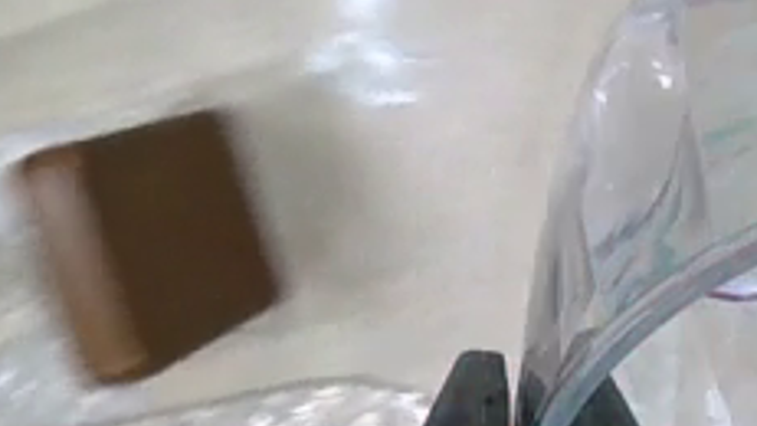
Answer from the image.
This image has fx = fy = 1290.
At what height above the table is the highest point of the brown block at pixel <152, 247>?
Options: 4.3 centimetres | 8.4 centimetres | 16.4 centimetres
8.4 centimetres
